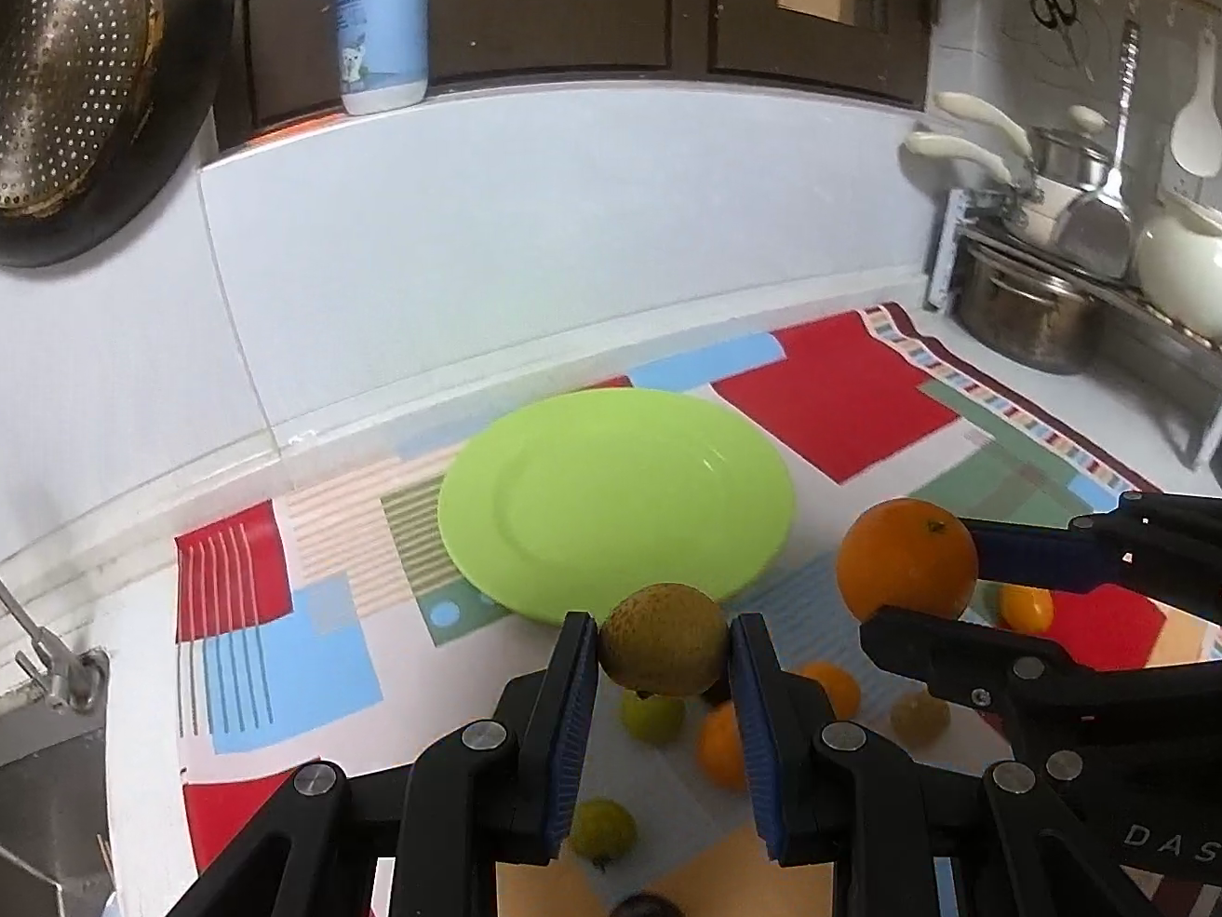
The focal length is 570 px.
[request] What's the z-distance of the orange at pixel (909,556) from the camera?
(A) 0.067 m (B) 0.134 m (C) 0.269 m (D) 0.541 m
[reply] B
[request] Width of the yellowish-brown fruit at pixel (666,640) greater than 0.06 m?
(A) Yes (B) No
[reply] B
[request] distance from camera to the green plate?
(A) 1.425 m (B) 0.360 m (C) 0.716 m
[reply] B
